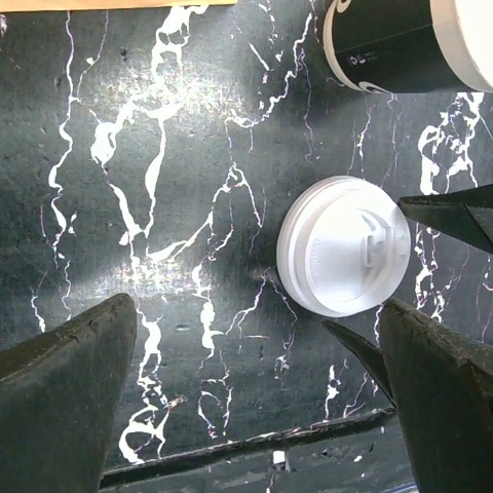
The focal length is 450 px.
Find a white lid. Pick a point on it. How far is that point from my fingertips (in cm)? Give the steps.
Where the fingertips would meet: pixel (256, 303), depth ≈ 14.9 cm
White lid: pixel (345, 231), depth ≈ 27.7 cm
Ahead = object depth - fingertip depth = 27.7 - 14.9 = 12.8 cm
Right of the fingertips ≈ 5.4 cm
Down from the fingertips ≈ -3.0 cm
Straight-line distance = √(ahead² + right² + down²) = √(12.8² + 5.4² + (-3.0)²) = 14.2 cm
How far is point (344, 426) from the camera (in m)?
0.335
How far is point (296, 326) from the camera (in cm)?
29.4
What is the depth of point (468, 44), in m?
0.168
